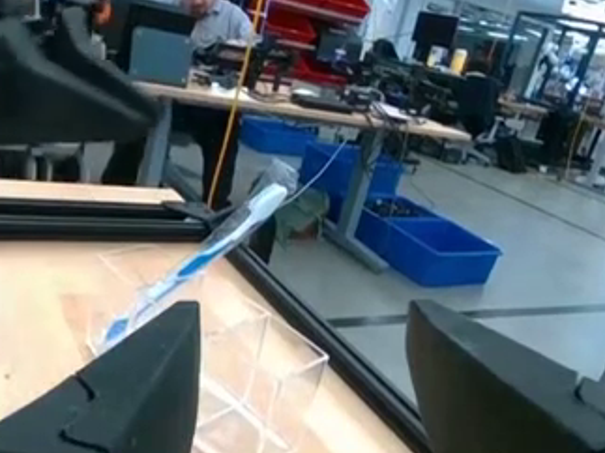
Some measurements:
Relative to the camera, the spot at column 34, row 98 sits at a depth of 26 cm.
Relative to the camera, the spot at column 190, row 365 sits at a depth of 9 cm.
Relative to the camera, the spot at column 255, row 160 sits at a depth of 400 cm.
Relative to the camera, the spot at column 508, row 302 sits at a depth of 321 cm.
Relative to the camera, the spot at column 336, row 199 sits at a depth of 346 cm.
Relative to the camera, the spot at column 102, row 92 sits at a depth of 28 cm.
